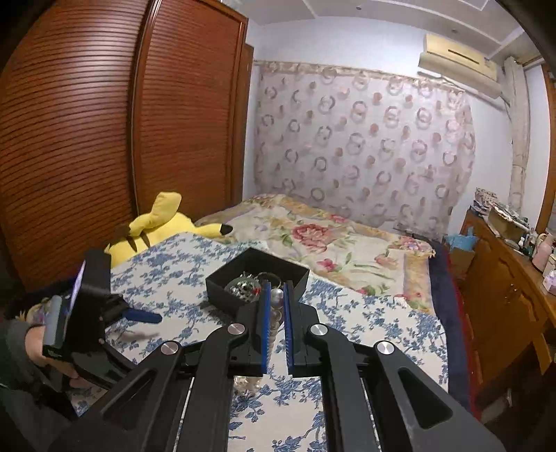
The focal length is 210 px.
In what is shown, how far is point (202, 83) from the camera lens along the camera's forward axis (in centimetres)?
91.3

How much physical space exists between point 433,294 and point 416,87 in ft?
5.920

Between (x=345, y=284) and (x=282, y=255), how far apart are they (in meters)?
0.324

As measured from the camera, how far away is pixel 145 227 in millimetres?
655

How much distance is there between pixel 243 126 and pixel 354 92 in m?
1.192

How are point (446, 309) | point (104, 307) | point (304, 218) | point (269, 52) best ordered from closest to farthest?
point (104, 307) < point (446, 309) < point (304, 218) < point (269, 52)

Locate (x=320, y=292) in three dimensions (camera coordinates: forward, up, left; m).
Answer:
(0.396, -0.111, -0.084)

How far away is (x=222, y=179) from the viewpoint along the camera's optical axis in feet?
4.527

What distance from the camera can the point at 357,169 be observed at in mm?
1908

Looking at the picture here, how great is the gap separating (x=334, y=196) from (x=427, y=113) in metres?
1.309

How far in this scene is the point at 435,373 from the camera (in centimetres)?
21.4

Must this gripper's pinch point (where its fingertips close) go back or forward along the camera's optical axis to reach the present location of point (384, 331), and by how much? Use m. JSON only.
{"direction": "forward", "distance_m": 0.179}

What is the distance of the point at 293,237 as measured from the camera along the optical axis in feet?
3.867

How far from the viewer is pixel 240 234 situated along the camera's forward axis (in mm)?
1089

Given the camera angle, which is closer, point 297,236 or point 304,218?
point 297,236

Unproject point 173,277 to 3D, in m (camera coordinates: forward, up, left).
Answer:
(0.394, -0.088, 0.209)

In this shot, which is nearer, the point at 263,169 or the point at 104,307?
the point at 104,307

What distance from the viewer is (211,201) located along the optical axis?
1337mm

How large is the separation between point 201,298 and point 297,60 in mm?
2373

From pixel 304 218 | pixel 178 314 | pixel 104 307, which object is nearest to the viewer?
pixel 104 307

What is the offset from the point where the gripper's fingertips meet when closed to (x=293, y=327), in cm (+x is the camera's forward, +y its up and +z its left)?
(-4.8, -0.1, -0.5)

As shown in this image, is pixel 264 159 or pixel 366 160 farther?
pixel 264 159

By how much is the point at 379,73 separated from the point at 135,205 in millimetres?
2219

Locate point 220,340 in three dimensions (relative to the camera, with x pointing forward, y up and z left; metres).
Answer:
(0.071, -0.039, 0.021)

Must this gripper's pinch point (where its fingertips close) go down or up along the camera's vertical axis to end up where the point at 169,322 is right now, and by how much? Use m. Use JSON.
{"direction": "down", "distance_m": 0.106}

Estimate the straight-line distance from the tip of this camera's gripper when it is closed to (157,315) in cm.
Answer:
22.8

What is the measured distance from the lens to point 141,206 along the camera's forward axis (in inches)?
34.09
